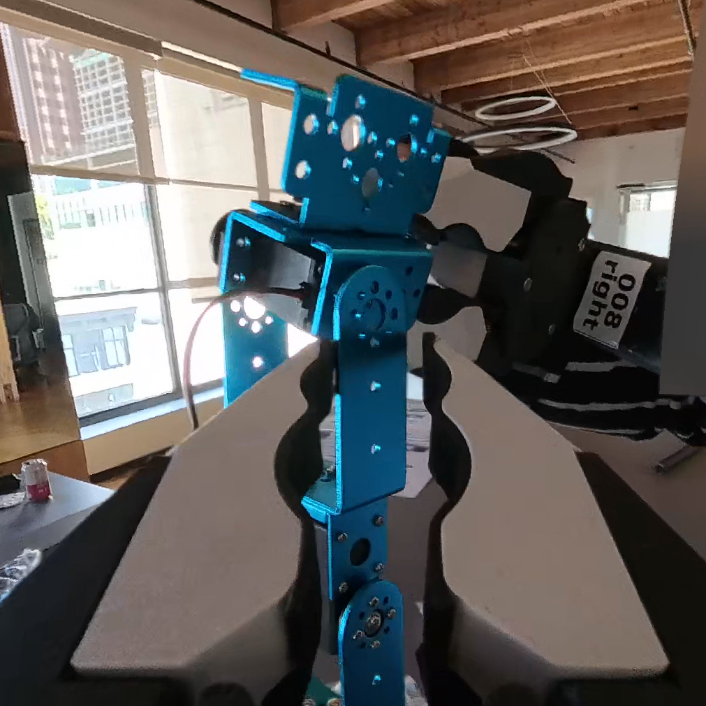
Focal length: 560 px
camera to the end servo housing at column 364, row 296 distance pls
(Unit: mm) 142mm
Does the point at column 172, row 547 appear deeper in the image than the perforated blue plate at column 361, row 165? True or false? False
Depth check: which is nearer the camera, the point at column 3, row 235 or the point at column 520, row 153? The point at column 520, row 153
